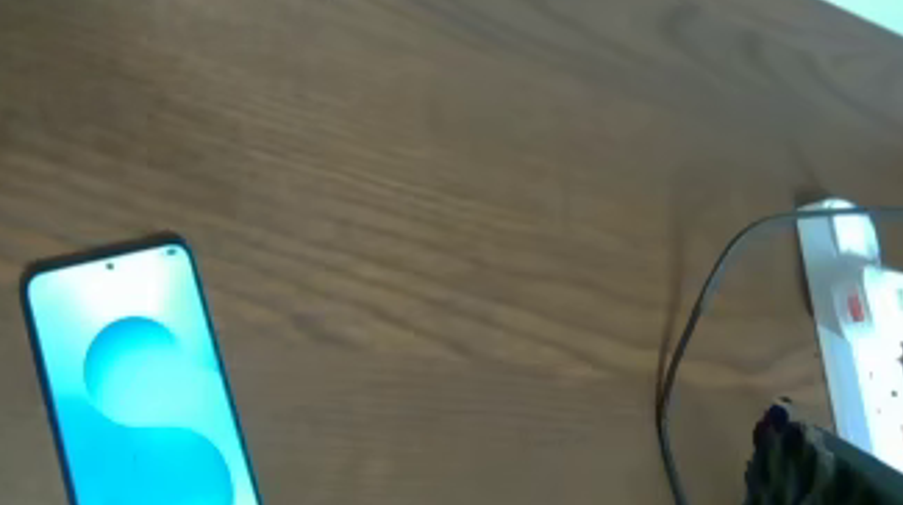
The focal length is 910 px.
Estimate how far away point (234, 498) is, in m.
0.38
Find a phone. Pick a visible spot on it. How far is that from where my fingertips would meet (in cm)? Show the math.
Where the fingertips would meet: pixel (322, 470), depth ≈ 9.5 cm
Phone: pixel (162, 484), depth ≈ 36.6 cm
Ahead = object depth - fingertip depth = 36.6 - 9.5 = 27.1 cm
Right of the fingertips ≈ -6.8 cm
Down from the fingertips ≈ 10.2 cm
Straight-line distance = √(ahead² + right² + down²) = √(27.1² + (-6.8)² + 10.2²) = 29.7 cm
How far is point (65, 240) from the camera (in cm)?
38.9
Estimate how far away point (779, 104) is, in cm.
69.6
